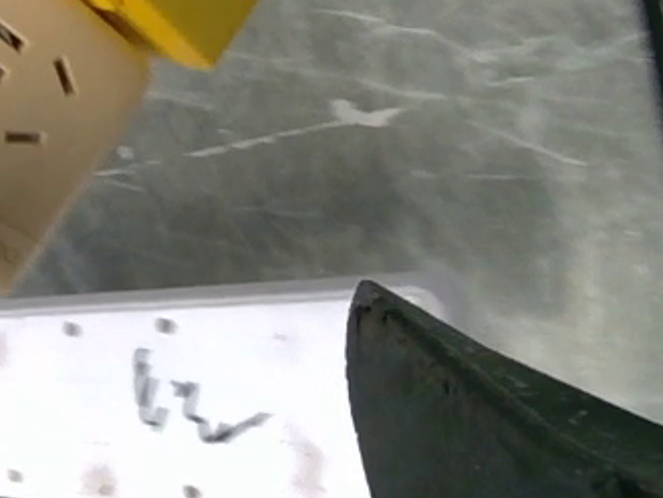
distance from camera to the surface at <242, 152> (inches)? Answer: around 17.8 inches
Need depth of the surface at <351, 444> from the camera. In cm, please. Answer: around 28.0 centimeters
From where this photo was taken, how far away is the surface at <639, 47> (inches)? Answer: around 15.5 inches
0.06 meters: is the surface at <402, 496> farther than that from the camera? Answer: yes
